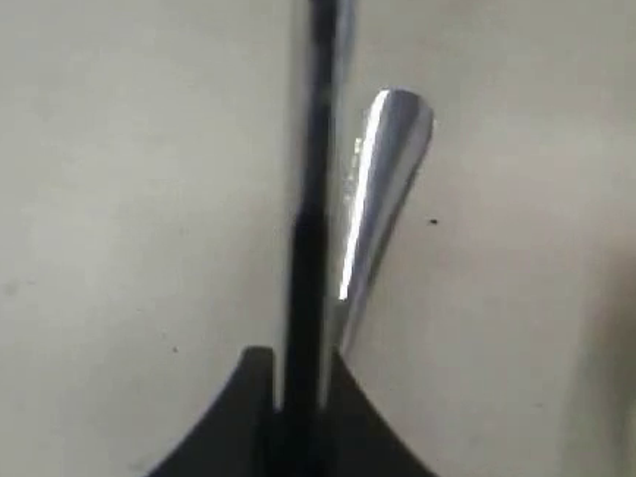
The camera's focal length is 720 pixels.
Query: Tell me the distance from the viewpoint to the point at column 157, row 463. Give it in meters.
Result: 0.185 m
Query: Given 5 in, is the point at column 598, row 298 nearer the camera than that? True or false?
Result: false
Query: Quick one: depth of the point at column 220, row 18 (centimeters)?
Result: 18.8 cm
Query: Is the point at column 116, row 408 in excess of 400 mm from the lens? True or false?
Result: false
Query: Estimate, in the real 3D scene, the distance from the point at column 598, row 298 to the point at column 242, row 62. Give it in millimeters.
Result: 112 mm
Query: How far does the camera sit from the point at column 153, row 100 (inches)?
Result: 7.3 in
